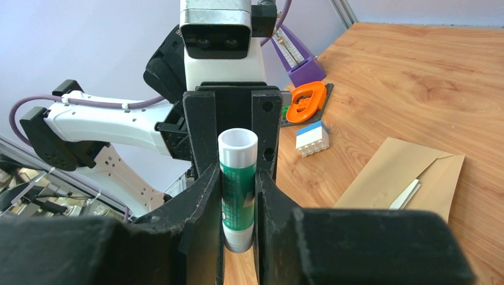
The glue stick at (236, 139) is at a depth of 13 centimetres.
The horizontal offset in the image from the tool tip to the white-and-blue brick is 14 centimetres right.
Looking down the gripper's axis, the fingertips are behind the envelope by 15 centimetres.
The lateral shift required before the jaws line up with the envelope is 26 centimetres right.
